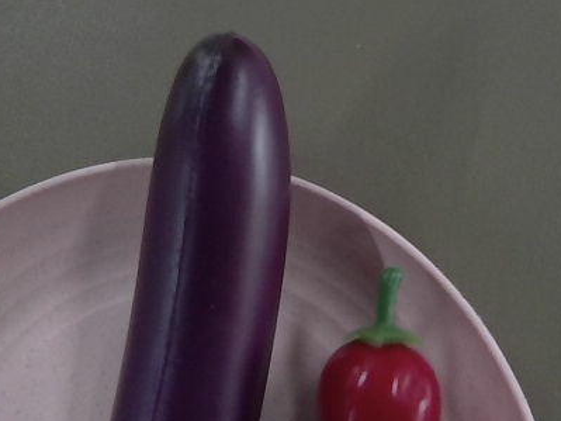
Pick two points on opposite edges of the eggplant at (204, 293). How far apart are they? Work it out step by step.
Physical size: about 4.2 cm
Opposite edges: (137, 282), (278, 307)
Apparent size = sqrt((278 - 137)^2 + (307 - 282)^2) = 143 px
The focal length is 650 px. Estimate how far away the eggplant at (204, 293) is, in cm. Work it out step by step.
Distance = focal length * physical size / apparent size = 650 * 4.2 / 143 = 19.1 cm
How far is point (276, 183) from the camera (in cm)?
19.5
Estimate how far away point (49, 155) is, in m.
0.25
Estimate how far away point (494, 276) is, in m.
0.22
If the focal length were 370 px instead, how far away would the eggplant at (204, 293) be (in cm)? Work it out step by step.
Distance = focal length * physical size / apparent size = 370 * 4.2 / 143 = 10.9 cm
